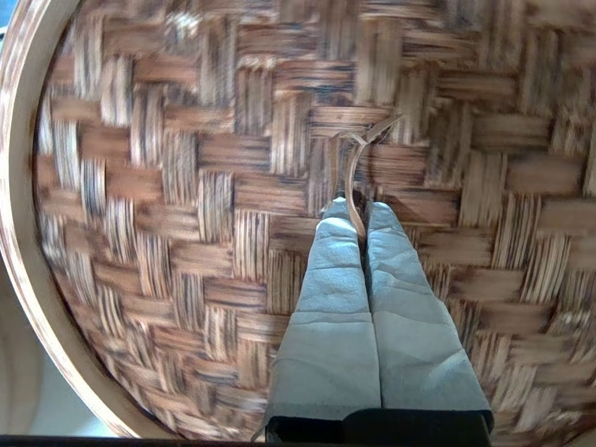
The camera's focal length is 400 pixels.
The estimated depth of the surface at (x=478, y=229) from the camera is 7 inches.
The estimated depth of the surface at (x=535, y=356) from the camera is 7 inches.
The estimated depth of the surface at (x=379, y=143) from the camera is 7 inches.
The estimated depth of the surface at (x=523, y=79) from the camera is 6 inches.
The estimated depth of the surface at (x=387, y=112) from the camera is 7 inches.
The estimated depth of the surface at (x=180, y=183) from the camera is 7 inches.
